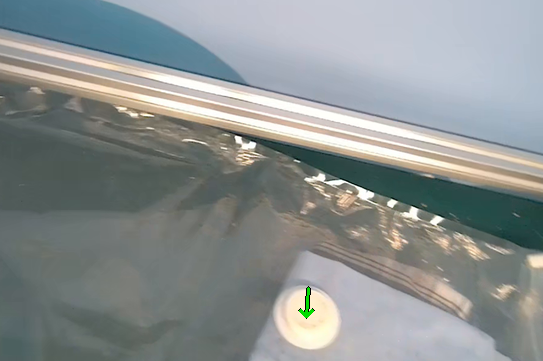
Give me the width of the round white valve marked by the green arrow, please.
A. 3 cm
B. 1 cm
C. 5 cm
C
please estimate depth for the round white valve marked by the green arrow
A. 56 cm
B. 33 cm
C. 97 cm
B
